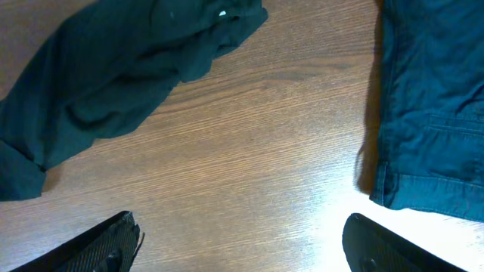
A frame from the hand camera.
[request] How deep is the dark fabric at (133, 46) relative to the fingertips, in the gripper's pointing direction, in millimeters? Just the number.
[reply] 217
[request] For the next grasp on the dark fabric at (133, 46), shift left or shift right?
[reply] left
